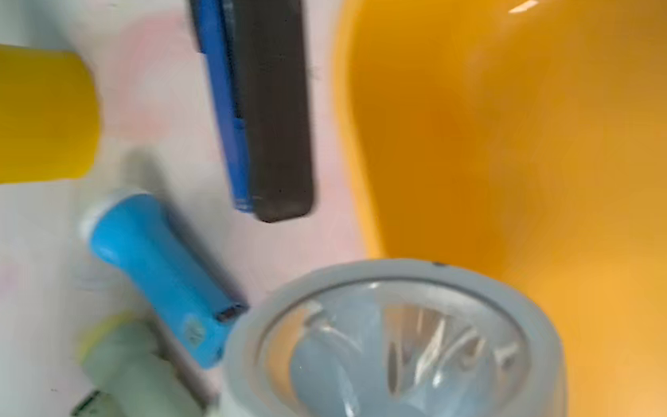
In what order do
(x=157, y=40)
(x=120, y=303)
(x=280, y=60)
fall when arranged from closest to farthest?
(x=280, y=60) < (x=157, y=40) < (x=120, y=303)

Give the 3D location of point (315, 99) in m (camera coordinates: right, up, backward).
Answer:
(-0.008, 0.054, -0.285)

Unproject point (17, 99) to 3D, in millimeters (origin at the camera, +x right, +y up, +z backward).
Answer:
(-206, 67, -375)

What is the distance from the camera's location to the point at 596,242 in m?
0.194

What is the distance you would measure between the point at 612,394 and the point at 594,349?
0.017 metres

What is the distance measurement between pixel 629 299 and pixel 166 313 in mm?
255

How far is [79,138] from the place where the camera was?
41.1 centimetres

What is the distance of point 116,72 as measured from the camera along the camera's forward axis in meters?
0.402

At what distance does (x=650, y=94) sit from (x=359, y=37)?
10.3cm

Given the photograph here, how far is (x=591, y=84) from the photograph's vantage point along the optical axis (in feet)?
0.620

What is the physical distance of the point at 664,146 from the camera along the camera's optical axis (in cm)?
17.7

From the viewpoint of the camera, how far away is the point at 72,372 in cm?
49.7

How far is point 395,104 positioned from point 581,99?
71mm

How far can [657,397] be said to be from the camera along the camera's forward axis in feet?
0.622

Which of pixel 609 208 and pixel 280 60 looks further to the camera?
pixel 280 60

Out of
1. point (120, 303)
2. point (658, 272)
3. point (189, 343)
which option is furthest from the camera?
point (120, 303)

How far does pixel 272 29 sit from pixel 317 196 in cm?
8.3

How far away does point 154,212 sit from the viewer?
0.352m

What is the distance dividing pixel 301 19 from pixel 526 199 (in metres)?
0.147

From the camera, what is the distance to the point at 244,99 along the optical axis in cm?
26.7

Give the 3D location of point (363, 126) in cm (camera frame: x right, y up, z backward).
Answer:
(1.1, 2.5, -17.7)

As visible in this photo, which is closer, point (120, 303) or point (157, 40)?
point (157, 40)

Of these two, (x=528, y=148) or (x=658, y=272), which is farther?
(x=528, y=148)
